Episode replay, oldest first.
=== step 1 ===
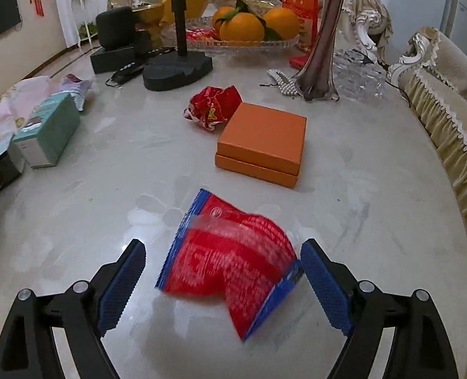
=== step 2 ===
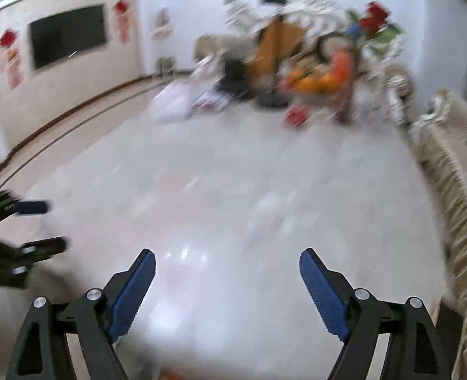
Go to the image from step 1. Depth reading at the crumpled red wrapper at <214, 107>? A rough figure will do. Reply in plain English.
The camera depth at the crumpled red wrapper at <214, 107> is 0.20 m.
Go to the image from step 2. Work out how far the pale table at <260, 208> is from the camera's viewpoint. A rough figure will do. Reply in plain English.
The pale table at <260, 208> has a depth from the camera of 0.27 m.
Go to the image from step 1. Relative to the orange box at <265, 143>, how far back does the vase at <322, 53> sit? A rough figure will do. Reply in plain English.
The offset in depth of the vase at <322, 53> relative to the orange box at <265, 143> is 0.06 m.
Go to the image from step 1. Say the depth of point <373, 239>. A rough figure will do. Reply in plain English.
The depth of point <373, 239> is 0.16 m.
